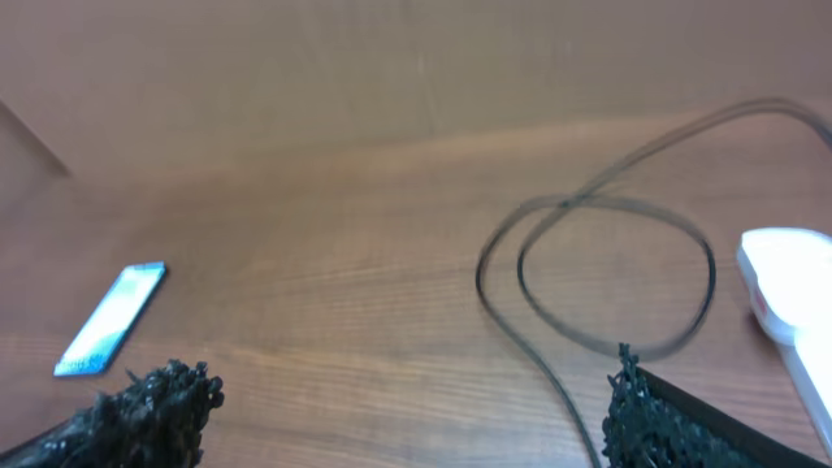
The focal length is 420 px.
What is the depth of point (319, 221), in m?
0.57
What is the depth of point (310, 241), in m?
0.55
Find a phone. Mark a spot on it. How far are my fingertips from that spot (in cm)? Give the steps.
Where the fingertips would meet: at (411, 386), depth ≈ 9.5 cm
Phone: at (87, 356), depth ≈ 48.9 cm
Forward = object depth - fingertip depth = 48.9 - 9.5 = 39.4 cm
Right of the fingertips ≈ -38.0 cm
Down from the fingertips ≈ 11.2 cm
Straight-line distance = √(forward² + right² + down²) = √(39.4² + (-38.0)² + 11.2²) = 55.9 cm
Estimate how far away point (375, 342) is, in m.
0.41
